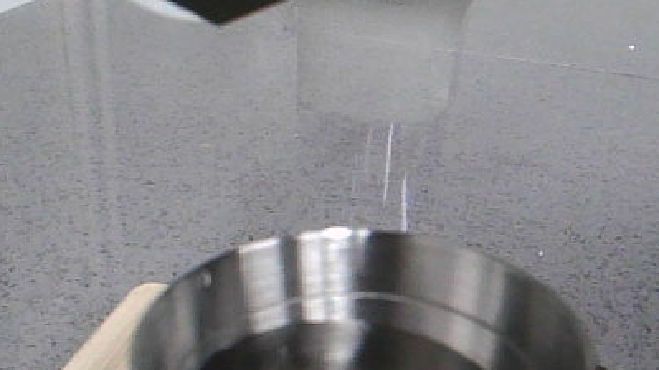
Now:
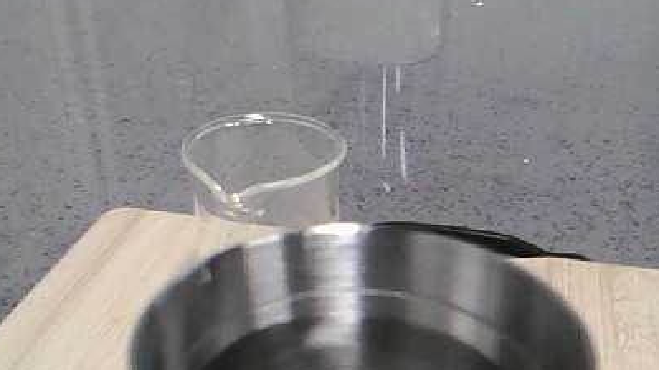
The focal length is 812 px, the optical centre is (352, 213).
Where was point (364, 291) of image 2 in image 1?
moved
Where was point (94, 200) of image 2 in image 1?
[120, 268]
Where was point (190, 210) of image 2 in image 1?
hidden
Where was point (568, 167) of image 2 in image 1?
[582, 263]
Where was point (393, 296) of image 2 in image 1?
moved
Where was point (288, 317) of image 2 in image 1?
moved
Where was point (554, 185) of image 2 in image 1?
[568, 282]
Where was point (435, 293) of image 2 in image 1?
moved
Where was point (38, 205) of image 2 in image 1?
[64, 269]
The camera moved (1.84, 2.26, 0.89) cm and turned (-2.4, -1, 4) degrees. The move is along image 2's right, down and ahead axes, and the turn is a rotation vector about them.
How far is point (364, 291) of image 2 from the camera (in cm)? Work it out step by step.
Same point in image 1: it moved, so can't triangulate
Depth ≈ 10.9 cm
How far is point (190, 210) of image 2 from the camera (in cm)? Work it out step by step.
Same point in image 1: hidden, so can't triangulate
Depth ≈ 37.2 cm
